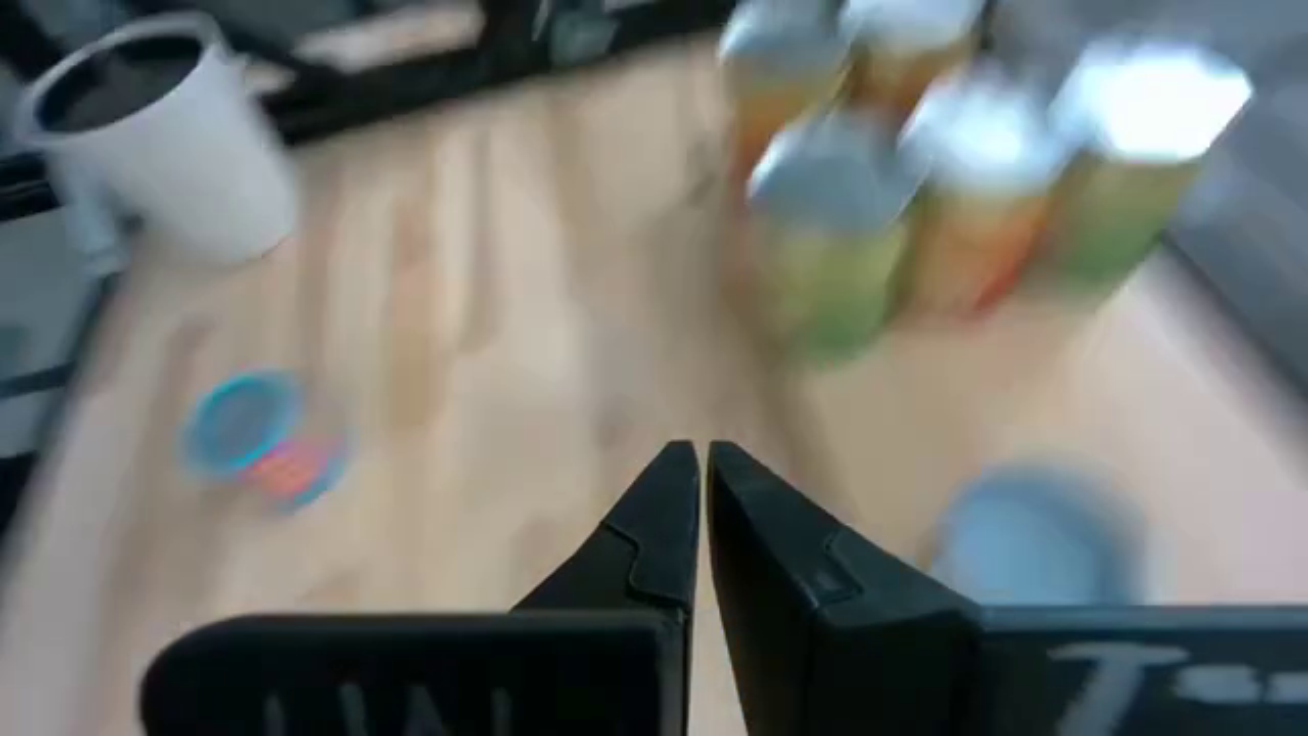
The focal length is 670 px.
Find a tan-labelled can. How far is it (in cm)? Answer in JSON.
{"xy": [914, 37], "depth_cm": 33.6}
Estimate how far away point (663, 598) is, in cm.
6.1
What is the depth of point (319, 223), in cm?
55.9
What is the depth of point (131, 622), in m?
0.381
